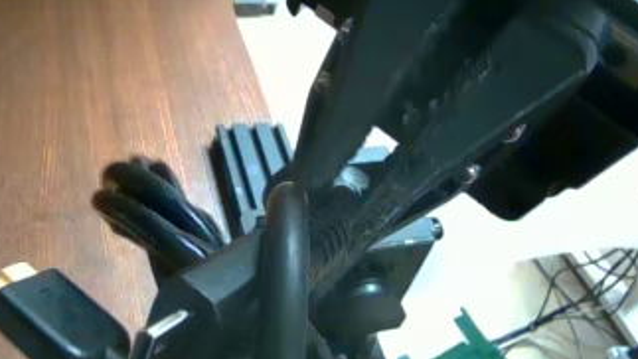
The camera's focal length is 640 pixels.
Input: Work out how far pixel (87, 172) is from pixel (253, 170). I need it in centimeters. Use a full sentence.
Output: Measured in 3D, the distance from pixel (87, 172) to pixel (253, 170) is 13.1cm.
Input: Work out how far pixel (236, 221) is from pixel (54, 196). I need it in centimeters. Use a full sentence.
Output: Measured in 3D, the distance from pixel (236, 221) to pixel (54, 196) is 13.9cm.
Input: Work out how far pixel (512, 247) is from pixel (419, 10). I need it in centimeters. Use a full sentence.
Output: Measured in 3D, the distance from pixel (512, 247) to pixel (419, 10) is 26.8cm.
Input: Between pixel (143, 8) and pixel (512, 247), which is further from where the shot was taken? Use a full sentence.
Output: Between pixel (512, 247) and pixel (143, 8), the one lying at greater depth is pixel (143, 8).
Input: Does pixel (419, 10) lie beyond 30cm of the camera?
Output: no
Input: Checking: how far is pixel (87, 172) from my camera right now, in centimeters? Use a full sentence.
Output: From the viewpoint of this photo, pixel (87, 172) is 50.0cm away.
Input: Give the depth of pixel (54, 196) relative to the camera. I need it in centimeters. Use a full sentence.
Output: Looking through the camera, pixel (54, 196) is about 47.8cm away.
